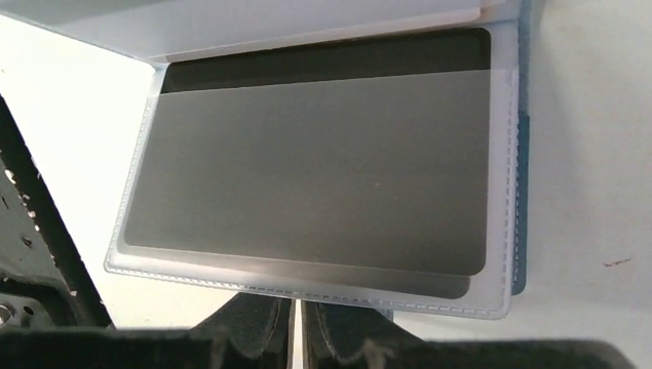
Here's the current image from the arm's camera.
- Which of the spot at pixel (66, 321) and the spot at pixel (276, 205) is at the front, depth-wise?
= spot at pixel (276, 205)
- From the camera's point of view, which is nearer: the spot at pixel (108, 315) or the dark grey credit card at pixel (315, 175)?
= dark grey credit card at pixel (315, 175)
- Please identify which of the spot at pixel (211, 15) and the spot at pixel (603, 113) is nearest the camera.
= spot at pixel (211, 15)
